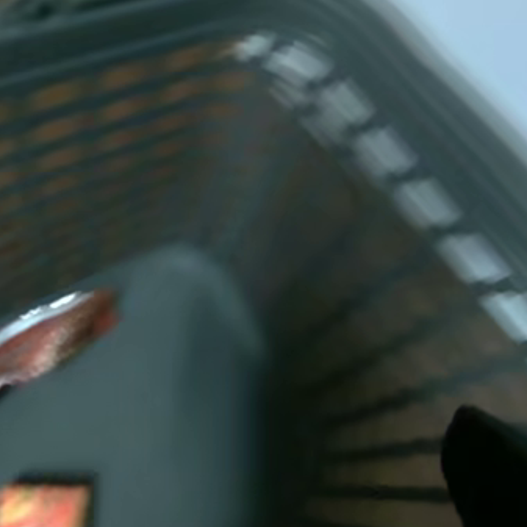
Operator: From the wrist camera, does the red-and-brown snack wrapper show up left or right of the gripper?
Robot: Left.
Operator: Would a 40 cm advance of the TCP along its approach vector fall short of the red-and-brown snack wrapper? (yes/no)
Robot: No.
